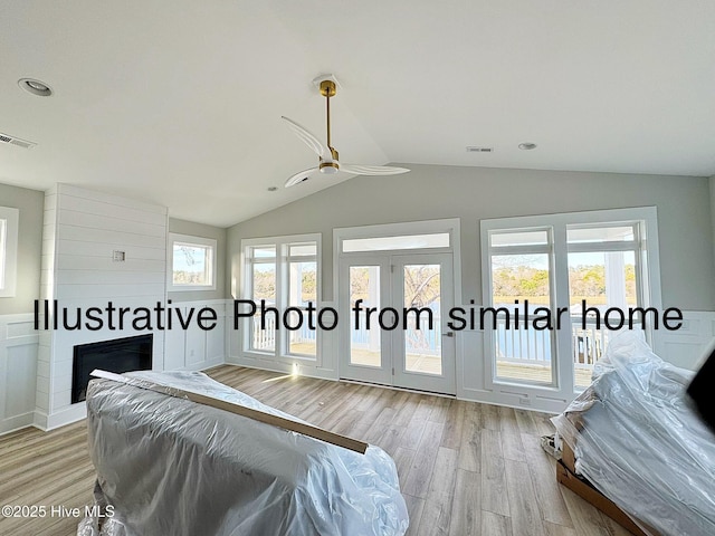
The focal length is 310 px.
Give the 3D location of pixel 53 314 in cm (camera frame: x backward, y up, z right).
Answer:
(-331, -49, -322)

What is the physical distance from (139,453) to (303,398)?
2686 mm

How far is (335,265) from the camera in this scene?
4.88m

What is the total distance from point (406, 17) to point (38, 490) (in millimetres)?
4092

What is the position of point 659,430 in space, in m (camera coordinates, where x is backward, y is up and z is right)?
(-1.88, -0.97, 1.81)

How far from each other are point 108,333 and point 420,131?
169 inches

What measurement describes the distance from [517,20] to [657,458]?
2.58m

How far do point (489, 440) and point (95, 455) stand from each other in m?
3.12

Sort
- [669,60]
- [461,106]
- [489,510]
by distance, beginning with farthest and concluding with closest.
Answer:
1. [461,106]
2. [489,510]
3. [669,60]

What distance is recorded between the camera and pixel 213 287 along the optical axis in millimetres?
5617

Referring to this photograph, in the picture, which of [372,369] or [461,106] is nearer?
[461,106]

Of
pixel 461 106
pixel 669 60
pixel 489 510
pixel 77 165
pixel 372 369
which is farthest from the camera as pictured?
pixel 372 369

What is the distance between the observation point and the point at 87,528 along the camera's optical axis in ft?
6.08

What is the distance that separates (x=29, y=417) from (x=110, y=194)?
259 cm

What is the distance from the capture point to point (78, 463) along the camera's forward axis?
8.76 ft

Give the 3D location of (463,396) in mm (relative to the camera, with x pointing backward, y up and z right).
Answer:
(-4051, -1668, 1364)

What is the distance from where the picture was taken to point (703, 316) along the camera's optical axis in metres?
3.23

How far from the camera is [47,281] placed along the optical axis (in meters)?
3.38

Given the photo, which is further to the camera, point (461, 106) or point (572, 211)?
point (572, 211)

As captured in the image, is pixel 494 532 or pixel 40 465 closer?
pixel 494 532

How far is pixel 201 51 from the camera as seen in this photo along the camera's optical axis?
7.05 ft

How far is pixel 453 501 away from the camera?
221 centimetres

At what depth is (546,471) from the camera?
255 cm
